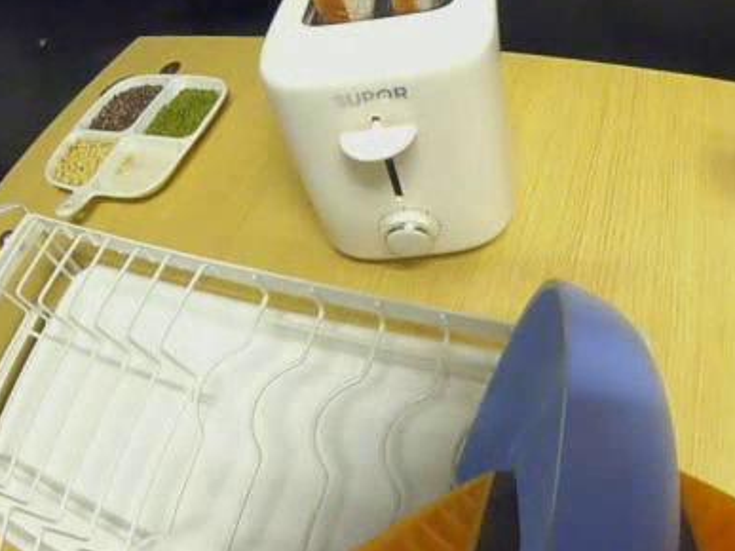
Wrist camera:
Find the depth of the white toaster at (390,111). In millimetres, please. 278 millimetres.
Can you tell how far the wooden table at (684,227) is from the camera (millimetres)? 352 millimetres.
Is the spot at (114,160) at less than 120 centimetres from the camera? Yep.
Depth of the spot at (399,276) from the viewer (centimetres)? 38.2 centimetres.
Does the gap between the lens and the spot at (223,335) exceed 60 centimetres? Nope.
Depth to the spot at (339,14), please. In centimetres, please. 30.5 centimetres.
